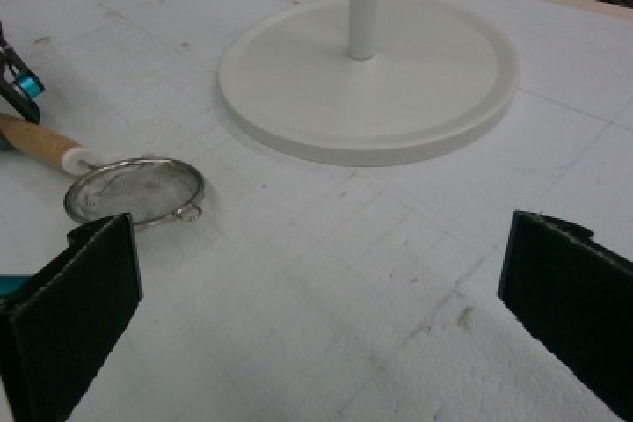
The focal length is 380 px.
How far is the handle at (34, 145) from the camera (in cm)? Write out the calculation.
True span: about 2.0 cm
Edges: (30, 156), (42, 127)
Span in the image = sqrt((42 - 30)^2 + (156 - 127)^2) = 31 px
Depth = focal length * true span / span in the image = 380 * 2.0 / 31 = 24.5 cm
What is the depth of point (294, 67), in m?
0.274
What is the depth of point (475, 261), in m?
0.172
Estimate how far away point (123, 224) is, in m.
0.082
